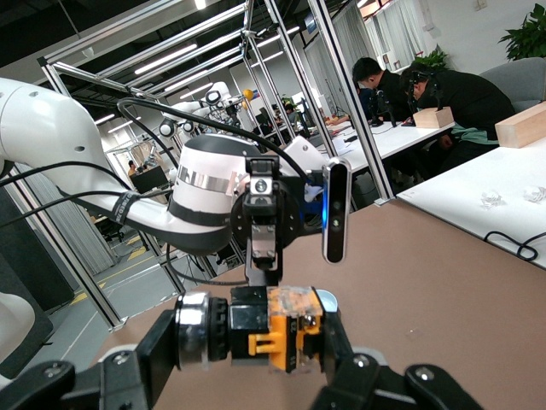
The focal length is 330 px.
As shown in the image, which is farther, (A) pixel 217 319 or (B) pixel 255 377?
(B) pixel 255 377

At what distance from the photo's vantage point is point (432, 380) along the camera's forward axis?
9.9 centimetres

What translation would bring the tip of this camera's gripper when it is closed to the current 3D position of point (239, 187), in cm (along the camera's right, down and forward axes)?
(-2.4, -7.8, 15.8)

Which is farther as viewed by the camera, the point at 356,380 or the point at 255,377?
the point at 255,377

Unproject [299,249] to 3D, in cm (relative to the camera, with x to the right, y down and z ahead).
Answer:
(9.0, 15.8, 120.7)

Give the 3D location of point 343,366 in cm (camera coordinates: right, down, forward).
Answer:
(2.3, 5.4, 11.0)

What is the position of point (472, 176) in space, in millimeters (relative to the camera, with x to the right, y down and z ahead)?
(696, -106, 1157)

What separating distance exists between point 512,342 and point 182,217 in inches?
22.08

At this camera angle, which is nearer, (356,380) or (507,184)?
(356,380)

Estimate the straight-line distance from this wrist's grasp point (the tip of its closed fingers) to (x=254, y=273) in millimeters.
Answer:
138

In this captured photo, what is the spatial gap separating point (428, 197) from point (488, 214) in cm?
26.0

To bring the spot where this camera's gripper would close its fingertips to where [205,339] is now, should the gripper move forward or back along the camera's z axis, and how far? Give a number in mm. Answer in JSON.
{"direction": "back", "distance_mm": 25}

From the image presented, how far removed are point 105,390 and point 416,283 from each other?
0.784m

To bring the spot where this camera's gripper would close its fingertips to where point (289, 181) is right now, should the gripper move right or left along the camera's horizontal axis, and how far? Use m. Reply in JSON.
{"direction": "right", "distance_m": 0.024}

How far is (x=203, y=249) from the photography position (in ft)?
1.424

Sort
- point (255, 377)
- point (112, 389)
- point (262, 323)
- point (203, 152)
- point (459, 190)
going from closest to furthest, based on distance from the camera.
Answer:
point (112, 389) < point (262, 323) < point (203, 152) < point (255, 377) < point (459, 190)

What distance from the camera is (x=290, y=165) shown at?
30.5 centimetres

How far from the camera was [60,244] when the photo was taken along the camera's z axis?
3.662 ft

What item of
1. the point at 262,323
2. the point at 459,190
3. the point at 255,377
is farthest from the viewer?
the point at 459,190

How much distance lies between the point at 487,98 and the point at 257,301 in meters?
2.225

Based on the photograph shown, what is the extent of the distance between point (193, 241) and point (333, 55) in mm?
929

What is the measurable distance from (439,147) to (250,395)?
80.27 inches

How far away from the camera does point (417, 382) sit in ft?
0.327

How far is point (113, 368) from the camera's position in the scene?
107 mm

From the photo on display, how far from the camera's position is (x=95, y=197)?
0.453 meters

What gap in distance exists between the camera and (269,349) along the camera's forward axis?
13.8 centimetres

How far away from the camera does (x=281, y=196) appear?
272 mm
